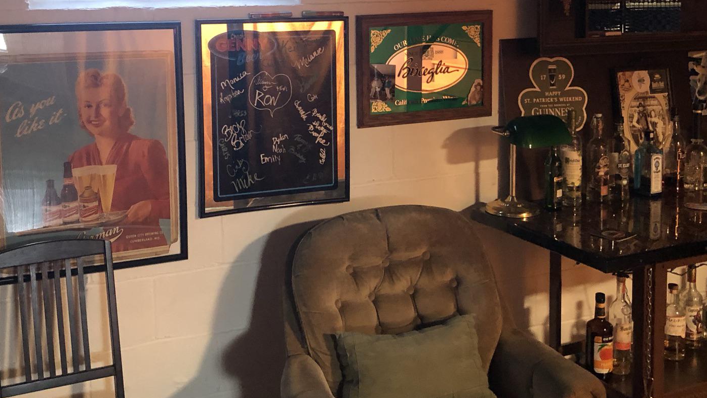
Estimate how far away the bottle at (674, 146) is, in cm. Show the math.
Edges: (678, 115), (671, 187)
Real size ≈ 27.5 cm
Size in pixels = √((678 − 671)² + (187 − 115)²) = 72 px
Focal length ≈ 840 px
Depth = focal length × real size ÷ size in pixels = 840 × 27.5 ÷ 72 = 320.8 cm
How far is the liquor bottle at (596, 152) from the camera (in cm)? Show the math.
Edges: (596, 113), (599, 202)
Real size ≈ 31.6 cm
Size in pixels = √((599 − 596)² + (202 − 113)²) = 89 px
Depth = focal length × real size ÷ size in pixels = 840 × 31.6 ÷ 89 = 298.2 cm
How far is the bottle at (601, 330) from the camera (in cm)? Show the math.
Edges: (600, 292), (599, 378)
Real size ≈ 28.9 cm
Size in pixels = √((600 − 599)² + (378 − 292)²) = 86 px
Depth = focal length × real size ÷ size in pixels = 840 × 28.9 ÷ 86 = 282.3 cm
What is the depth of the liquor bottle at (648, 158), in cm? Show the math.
Edges: (648, 128), (648, 196)
Real size ≈ 24.5 cm
Size in pixels = 196 − 128 = 68 px
Depth = focal length × real size ÷ size in pixels = 840 × 24.5 ÷ 68 = 302.6 cm
